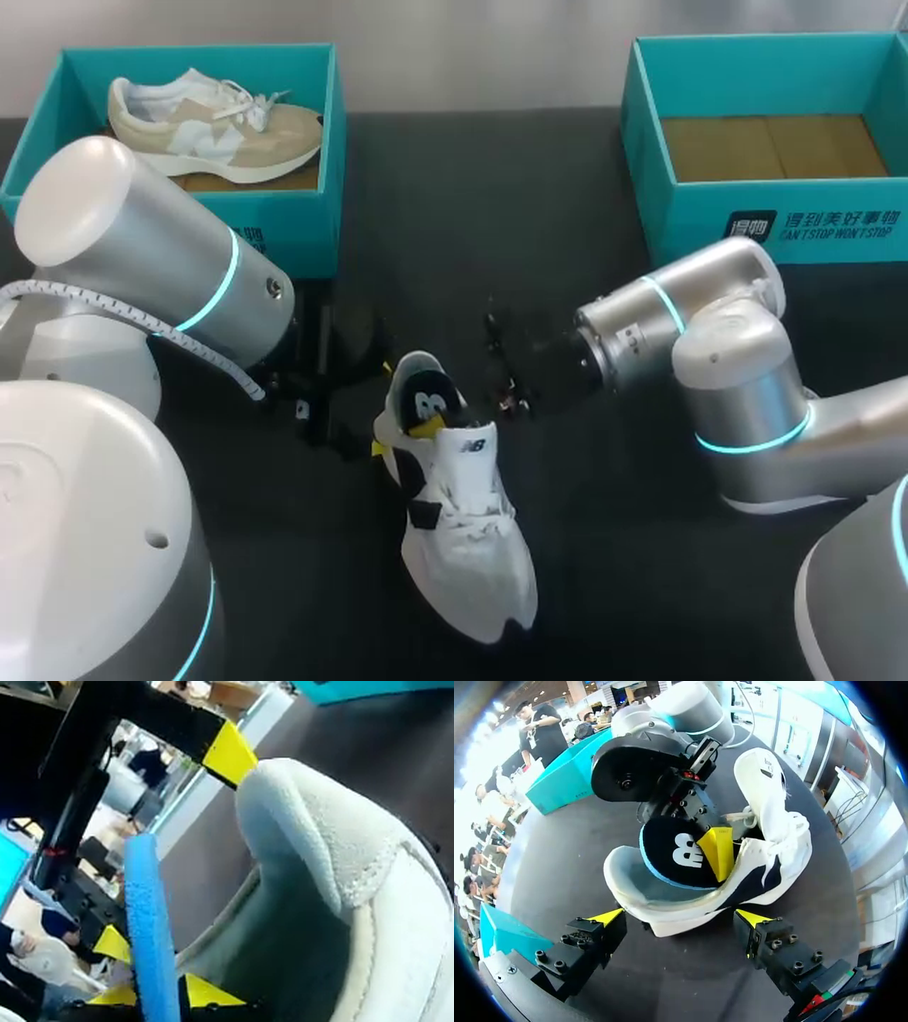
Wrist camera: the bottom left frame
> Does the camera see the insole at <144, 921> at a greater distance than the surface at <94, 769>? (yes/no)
No
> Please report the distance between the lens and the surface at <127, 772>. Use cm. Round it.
I'd say 187 centimeters.
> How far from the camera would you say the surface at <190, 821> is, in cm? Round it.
Close to 124 centimeters.
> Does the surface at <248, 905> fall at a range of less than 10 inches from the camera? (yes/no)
Yes
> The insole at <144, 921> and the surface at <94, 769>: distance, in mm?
Somewhere around 116 millimeters.
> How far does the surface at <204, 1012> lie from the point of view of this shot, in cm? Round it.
8 centimeters.
